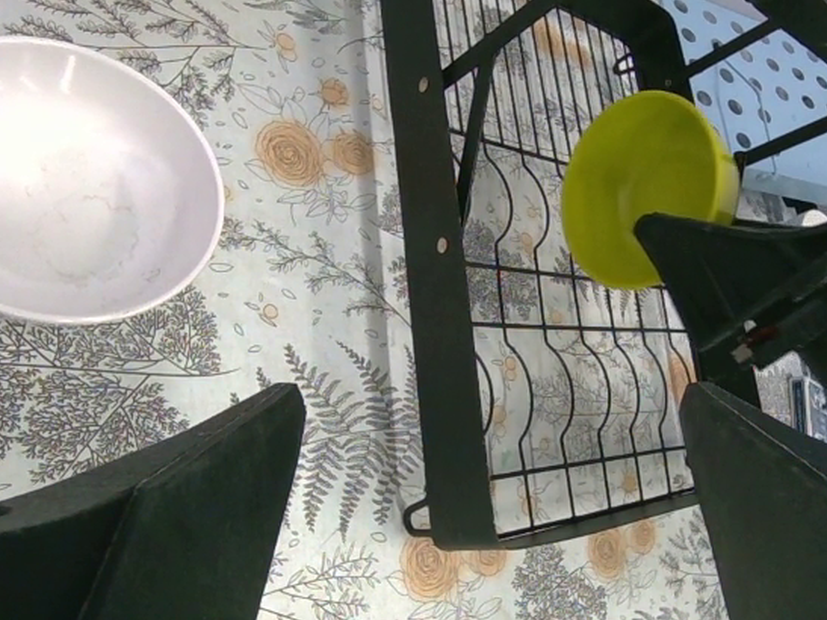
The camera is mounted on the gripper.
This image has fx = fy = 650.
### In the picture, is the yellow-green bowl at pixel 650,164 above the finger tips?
yes

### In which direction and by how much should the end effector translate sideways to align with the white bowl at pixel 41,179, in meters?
0.193 left

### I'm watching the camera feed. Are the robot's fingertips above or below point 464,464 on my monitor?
above

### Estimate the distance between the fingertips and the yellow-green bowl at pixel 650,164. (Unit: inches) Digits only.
10.8

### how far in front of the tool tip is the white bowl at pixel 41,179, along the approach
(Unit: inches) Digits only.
5.3

